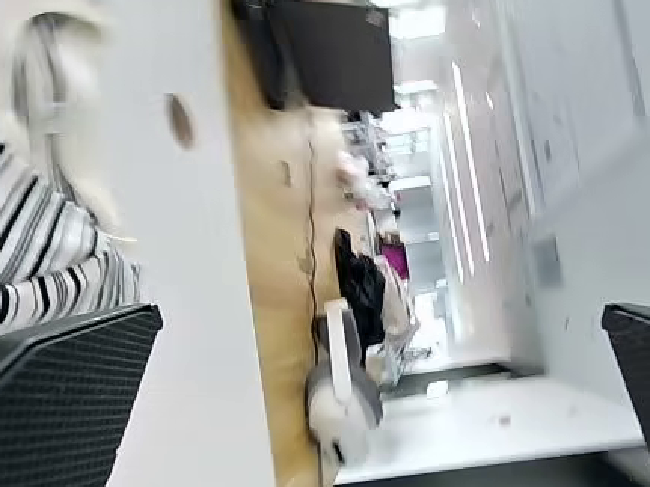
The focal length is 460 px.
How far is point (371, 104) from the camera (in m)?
1.12
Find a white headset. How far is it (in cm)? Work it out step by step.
Position in the image: (346, 410)
Opposite edges: (306, 394), (368, 376)
Apparent size = √((368 - 306)² + (394 - 376)²) = 65 px
Physical size ≈ 9.6 cm
Distance from the camera = focal length × physical size / apparent size = 460 × 9.6 / 65 = 67.9 cm
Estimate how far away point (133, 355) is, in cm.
9.1
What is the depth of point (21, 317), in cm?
19.8
